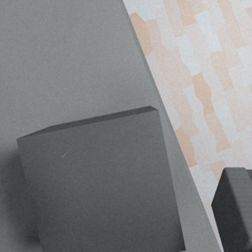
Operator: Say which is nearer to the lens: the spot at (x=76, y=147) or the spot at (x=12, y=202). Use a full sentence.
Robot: Between the spot at (x=76, y=147) and the spot at (x=12, y=202), the one more in the foreground is the spot at (x=76, y=147).
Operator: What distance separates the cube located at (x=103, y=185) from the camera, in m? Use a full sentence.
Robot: From the look of it, the cube located at (x=103, y=185) is 0.119 meters from the camera.
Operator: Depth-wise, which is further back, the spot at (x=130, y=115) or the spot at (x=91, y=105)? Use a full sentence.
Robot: As for the spot at (x=130, y=115) and the spot at (x=91, y=105), the farther away is the spot at (x=91, y=105).
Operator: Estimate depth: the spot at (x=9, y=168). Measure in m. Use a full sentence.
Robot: The distance from the camera to the spot at (x=9, y=168) is 0.173 meters.
